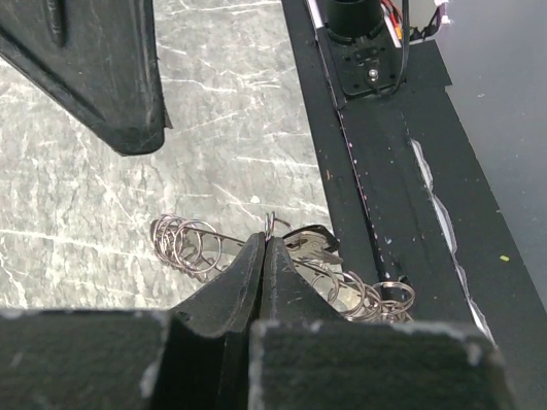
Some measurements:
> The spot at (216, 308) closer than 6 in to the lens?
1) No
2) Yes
2
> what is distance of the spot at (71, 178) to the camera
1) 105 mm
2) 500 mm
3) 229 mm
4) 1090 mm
2
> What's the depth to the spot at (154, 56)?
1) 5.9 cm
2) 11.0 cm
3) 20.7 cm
2
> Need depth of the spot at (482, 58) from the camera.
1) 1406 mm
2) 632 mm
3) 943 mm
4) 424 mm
4
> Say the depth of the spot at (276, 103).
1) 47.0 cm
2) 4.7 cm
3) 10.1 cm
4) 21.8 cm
1
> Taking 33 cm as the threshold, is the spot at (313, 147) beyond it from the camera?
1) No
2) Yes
2
